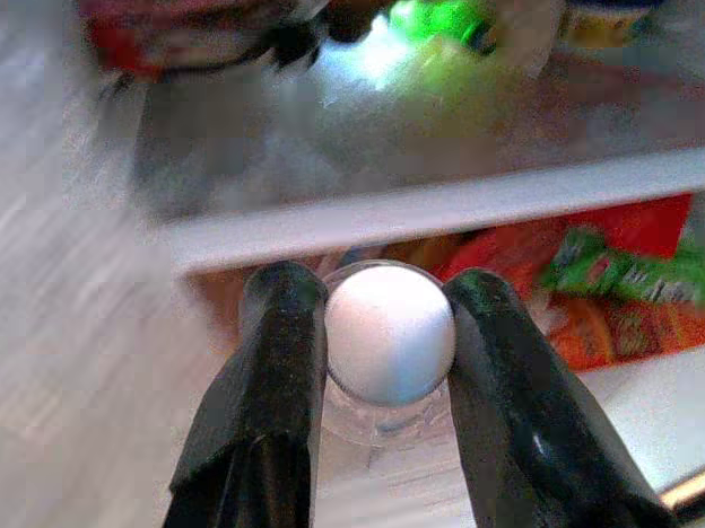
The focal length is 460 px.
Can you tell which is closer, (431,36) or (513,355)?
(513,355)

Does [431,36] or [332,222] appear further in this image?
[431,36]

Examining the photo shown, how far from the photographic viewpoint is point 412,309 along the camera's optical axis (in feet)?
0.299

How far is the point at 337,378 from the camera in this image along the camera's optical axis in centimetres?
8.7

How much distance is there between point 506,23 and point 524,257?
18.4 cm

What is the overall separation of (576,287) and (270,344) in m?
0.353

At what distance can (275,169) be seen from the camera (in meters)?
0.282

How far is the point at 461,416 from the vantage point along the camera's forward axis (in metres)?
0.082

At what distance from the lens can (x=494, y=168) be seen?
0.279 meters

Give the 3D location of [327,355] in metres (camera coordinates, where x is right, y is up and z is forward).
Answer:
(-0.005, -0.016, 0.083)

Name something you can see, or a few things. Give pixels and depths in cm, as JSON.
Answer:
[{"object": "white-capped bottle", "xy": [390, 337], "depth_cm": 8.9}]

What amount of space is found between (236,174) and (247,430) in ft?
0.792

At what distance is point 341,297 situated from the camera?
0.305 feet

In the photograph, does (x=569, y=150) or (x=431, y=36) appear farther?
(x=431, y=36)

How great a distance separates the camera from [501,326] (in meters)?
0.075

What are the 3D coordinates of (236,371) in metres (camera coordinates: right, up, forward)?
(-0.017, -0.016, 0.067)

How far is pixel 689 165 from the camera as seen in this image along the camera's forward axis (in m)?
0.282

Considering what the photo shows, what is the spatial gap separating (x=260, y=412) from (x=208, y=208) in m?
0.216
